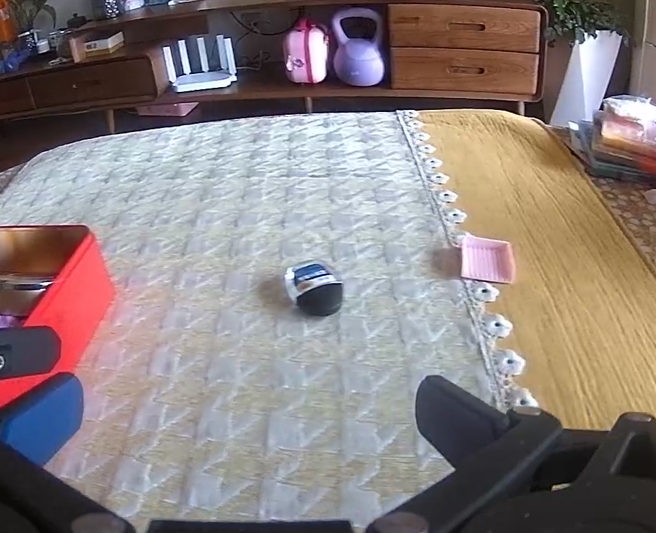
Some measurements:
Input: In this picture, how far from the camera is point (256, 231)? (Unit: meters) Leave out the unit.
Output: 0.457
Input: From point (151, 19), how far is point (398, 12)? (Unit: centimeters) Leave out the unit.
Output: 85.5
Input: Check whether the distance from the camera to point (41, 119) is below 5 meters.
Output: yep
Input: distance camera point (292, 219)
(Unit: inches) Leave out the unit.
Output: 18.4
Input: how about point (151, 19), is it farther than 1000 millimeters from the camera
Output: yep
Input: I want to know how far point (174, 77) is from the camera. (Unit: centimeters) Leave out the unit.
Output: 180.1
